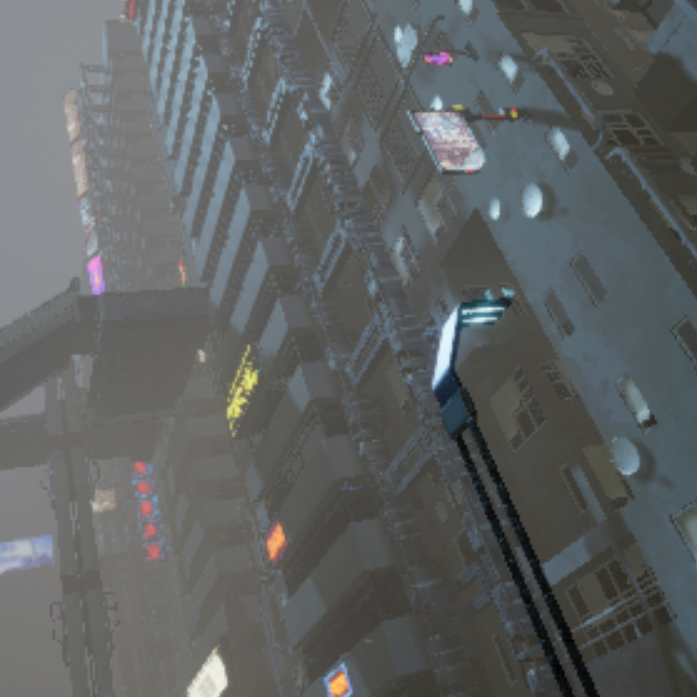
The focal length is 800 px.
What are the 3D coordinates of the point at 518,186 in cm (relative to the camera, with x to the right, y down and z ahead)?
(460, -455, 2178)

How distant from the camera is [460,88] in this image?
2356 cm

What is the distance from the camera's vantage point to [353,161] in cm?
3091

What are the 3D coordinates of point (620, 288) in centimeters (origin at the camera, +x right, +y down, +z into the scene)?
(626, -152, 1899)

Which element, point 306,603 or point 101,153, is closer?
point 306,603

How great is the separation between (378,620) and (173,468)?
36325mm

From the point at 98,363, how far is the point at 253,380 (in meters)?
14.8

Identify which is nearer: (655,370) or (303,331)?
(655,370)

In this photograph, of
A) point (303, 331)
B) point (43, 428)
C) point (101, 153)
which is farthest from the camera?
point (101, 153)

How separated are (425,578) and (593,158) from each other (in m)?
13.6

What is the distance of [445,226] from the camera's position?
83.7 ft

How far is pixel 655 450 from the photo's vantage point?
1882cm

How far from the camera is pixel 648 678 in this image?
66.0 ft

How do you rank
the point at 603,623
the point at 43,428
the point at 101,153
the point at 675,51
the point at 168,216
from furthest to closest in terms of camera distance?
1. the point at 101,153
2. the point at 168,216
3. the point at 43,428
4. the point at 603,623
5. the point at 675,51

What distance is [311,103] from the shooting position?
29.3m

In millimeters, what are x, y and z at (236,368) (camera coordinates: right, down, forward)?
(-5373, 720, 37875)

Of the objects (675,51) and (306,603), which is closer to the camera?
(675,51)

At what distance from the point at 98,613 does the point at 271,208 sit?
92.3 ft

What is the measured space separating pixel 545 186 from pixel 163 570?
67.3m

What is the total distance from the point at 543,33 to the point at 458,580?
50.5ft

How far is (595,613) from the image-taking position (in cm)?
2287

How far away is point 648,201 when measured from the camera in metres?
18.6

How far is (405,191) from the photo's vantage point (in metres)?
27.2
